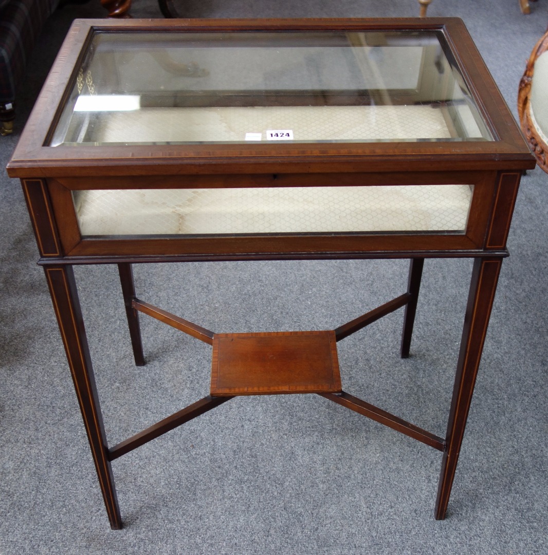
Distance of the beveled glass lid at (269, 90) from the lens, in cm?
From the lens, the beveled glass lid at (269, 90) is about 145.1 centimeters away.
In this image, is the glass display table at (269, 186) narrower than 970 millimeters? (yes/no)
yes
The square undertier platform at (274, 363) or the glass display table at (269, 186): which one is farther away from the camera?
When the square undertier platform at (274, 363) and the glass display table at (269, 186) are compared by camera distance, the farther is the square undertier platform.
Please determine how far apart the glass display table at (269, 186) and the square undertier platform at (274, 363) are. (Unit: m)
The vector from the glass display table at (269, 186) to the square undertier platform at (274, 363) has a length of 0.374 meters.
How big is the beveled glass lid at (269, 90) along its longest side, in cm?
The longest visible dimension of the beveled glass lid at (269, 90) is 53.3 centimeters.
